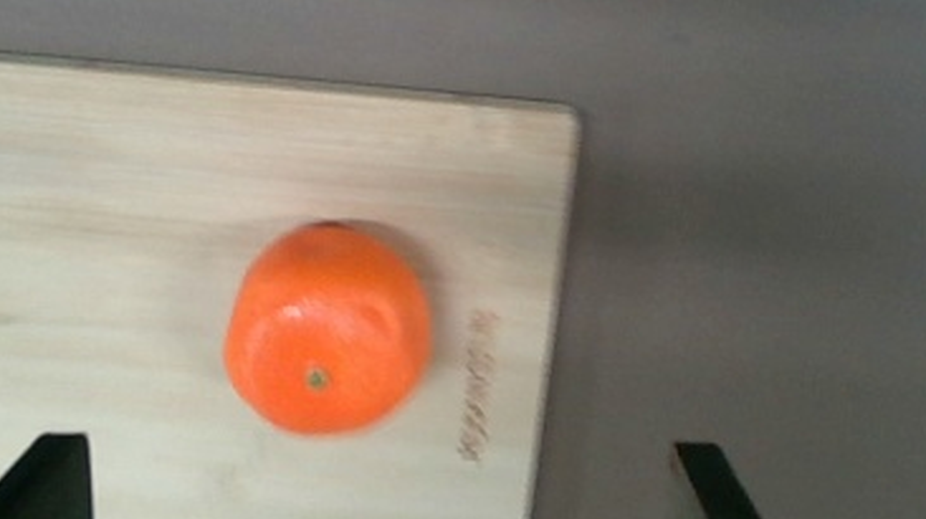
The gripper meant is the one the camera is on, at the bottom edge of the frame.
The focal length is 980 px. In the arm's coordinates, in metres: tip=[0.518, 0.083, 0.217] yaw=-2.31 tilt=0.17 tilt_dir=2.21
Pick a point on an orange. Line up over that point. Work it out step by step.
Orange: pixel (325, 348)
Spot straight below the gripper: (433, 149)
Gap right in the picture ≈ -0.036 m
Gap up in the picture ≈ -0.054 m
Picture right, in the arm's axes = (cos(yaw), sin(yaw)) = (cos(-2.31), sin(-2.31)) = (-0.674, -0.739)
Picture up, in the arm's axes = (-sin(yaw), cos(yaw)) = (0.739, -0.674)
Move = gap right · picture right + gap up · picture up = -0.036 · (-0.674, -0.739) + (-0.054) · (0.739, -0.674) = (-0.016, 0.063) m
Target = tip + move = (0.518, 0.083) + (-0.016, 0.063) = (0.502, 0.146) m
Length of the move = √((-0.016)² + 0.063²) = 0.065 m
Already lined up (within 0.02 m)? 0.065 ≥ 0.02, so no
